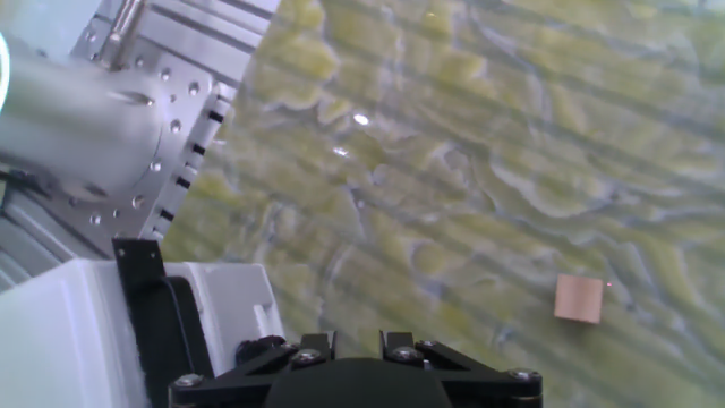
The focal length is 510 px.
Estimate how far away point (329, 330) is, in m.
0.464
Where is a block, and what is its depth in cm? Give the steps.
Location: (580, 290)
Endpoints: (576, 320), (581, 277)
Size in pixels = sqrt((581 - 576)**2 + (320 - 277)**2) = 43 px
True size ~ 3.0 cm
Distance = focal length * true size / size in pixels = 510 * 3.0 / 43 = 35.6 cm
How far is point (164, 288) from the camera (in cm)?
34.9
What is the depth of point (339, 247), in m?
0.471
